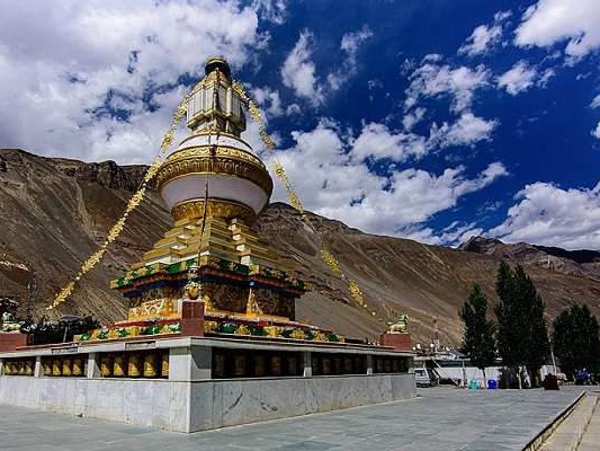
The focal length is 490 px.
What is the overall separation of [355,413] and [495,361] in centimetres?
2666

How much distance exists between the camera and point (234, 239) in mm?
15995

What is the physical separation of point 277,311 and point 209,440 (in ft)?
24.4

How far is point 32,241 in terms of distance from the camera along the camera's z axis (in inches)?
2901

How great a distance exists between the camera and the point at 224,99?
751 inches

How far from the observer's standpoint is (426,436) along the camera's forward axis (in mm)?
8749

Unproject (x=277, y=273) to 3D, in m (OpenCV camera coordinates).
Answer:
(-0.73, 1.52, 15.48)

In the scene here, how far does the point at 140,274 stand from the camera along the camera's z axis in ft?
48.2

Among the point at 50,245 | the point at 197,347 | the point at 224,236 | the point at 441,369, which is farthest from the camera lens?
the point at 50,245

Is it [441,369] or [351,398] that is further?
[441,369]

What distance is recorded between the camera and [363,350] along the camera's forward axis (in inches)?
603

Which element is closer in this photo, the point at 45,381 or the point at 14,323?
the point at 45,381

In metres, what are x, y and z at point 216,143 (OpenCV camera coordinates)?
(-2.95, -2.88, 17.07)

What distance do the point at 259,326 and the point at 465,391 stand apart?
52.3ft

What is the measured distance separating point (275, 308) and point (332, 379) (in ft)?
10.1

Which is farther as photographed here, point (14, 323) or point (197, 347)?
point (14, 323)

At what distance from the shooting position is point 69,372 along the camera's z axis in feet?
41.6

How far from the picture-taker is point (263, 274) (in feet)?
48.8

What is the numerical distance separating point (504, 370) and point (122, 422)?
30107 mm

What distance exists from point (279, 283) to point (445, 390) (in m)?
15.0

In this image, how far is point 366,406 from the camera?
577 inches

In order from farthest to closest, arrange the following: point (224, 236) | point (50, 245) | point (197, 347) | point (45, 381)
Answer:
point (50, 245)
point (224, 236)
point (45, 381)
point (197, 347)

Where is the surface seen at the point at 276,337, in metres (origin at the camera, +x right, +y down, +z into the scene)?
(-0.59, 2.73, 11.92)
